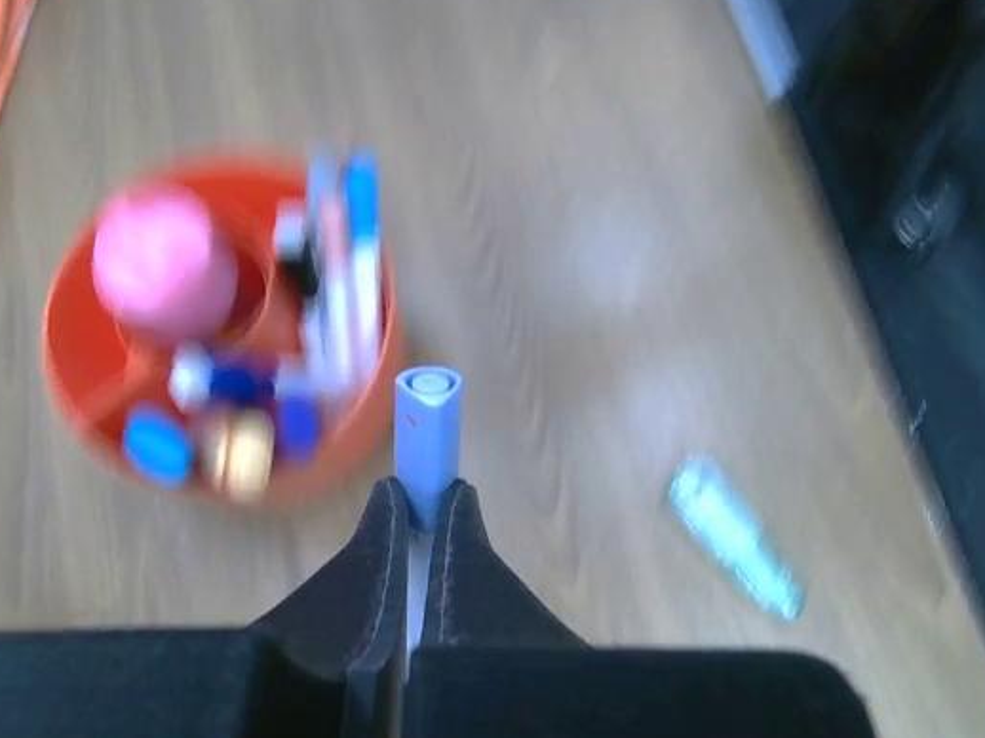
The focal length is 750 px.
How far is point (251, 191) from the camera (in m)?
0.340
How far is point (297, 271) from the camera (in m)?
0.298
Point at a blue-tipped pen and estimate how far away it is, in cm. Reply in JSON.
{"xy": [430, 417], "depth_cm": 12.9}
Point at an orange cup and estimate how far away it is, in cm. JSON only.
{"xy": [69, 390], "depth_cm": 31.5}
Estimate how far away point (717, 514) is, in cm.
36.5
